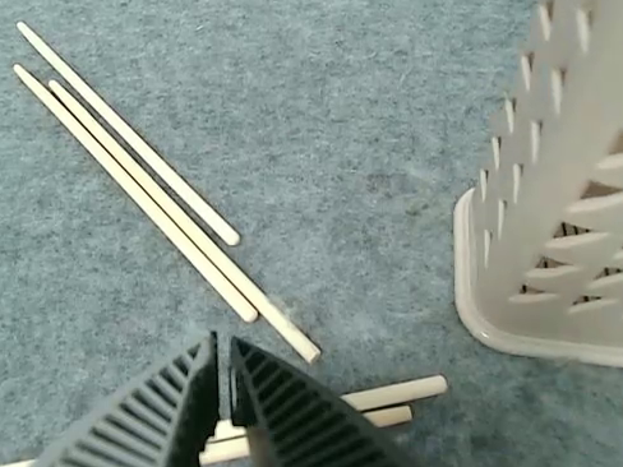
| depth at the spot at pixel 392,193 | 8.9 inches |
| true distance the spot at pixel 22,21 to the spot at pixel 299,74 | 5.9 inches |
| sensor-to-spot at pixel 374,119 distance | 9.8 inches |
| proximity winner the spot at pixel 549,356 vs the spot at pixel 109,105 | the spot at pixel 549,356 |
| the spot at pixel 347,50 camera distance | 10.8 inches |
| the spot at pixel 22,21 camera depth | 11.5 inches |
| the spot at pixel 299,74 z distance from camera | 10.4 inches |
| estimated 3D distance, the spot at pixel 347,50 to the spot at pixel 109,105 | 4.4 inches |
